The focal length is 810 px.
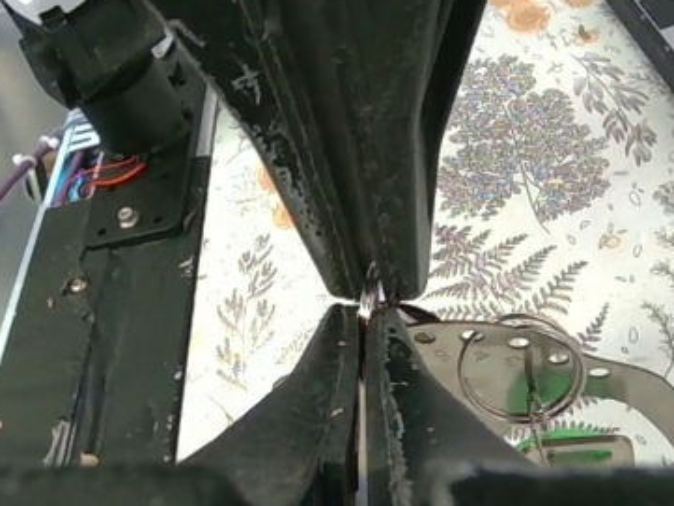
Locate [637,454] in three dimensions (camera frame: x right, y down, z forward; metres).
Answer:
(0.132, 0.088, 0.352)

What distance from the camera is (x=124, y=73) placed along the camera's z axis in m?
0.52

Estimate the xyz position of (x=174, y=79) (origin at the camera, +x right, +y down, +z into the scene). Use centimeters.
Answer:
(-12.1, -13.1, 60.6)

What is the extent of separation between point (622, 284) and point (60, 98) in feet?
1.15

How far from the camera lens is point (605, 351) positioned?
0.39 meters

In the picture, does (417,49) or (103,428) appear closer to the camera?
(417,49)

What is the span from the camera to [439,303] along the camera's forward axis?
43.5 centimetres

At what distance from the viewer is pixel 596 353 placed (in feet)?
1.28

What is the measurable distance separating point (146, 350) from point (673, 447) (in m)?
0.29

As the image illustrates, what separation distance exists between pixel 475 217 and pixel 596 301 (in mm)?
89

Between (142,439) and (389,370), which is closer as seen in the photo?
(389,370)

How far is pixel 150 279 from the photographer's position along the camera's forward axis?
0.51 m

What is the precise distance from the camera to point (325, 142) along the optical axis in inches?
4.75

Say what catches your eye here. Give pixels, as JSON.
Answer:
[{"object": "ring", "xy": [521, 366]}, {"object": "green tag", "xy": [559, 449]}]

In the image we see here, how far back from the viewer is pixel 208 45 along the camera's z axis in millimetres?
112

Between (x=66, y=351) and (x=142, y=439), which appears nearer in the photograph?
(x=142, y=439)

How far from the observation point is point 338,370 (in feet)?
0.36

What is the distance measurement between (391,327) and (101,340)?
0.39m
